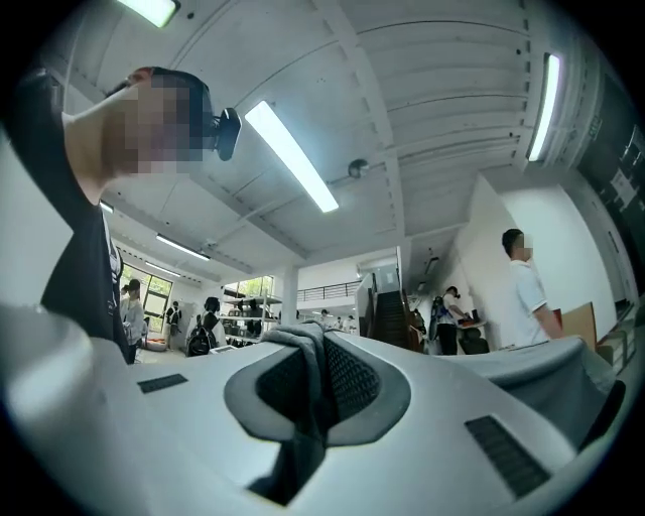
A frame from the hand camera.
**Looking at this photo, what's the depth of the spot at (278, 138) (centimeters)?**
97.3

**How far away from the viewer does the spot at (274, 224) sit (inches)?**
100.8

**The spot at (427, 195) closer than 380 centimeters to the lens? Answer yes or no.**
Yes

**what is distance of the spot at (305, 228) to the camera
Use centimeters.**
269.0

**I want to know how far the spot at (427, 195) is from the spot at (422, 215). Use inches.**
18.4

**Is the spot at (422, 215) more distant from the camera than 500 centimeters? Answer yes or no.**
No

